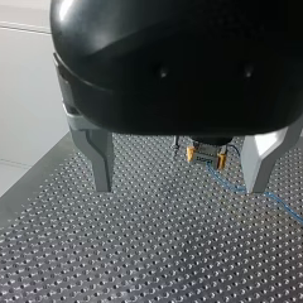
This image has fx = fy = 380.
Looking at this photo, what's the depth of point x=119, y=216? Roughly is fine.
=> roughly 66 cm
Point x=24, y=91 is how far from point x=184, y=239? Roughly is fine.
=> roughly 135 cm
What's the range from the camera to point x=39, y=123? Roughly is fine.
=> roughly 181 cm
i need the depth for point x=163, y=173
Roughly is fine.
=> roughly 78 cm
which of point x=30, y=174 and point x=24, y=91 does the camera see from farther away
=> point x=24, y=91
